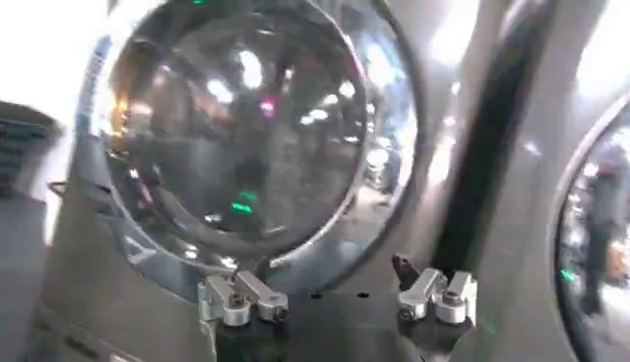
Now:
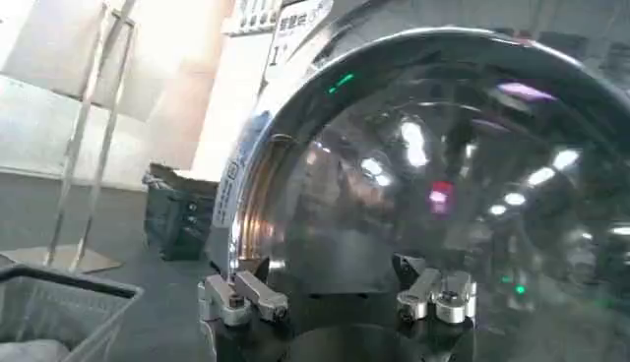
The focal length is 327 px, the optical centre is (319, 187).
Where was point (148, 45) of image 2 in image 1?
out of view
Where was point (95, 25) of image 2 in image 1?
out of view
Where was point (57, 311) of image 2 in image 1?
out of view
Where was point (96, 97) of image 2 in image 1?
out of view
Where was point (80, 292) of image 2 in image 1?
out of view
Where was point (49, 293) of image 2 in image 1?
out of view
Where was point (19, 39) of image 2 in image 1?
out of view
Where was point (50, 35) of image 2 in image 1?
out of view
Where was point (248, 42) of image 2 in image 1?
out of view
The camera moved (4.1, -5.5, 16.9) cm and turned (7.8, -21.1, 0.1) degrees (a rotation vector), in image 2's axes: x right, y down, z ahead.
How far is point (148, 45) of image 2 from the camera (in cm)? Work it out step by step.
In image 1: out of view, so can't triangulate
Depth by eye: about 142.4 cm
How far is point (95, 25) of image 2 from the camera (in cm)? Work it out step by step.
In image 1: out of view, so can't triangulate
Depth by eye: about 118.5 cm
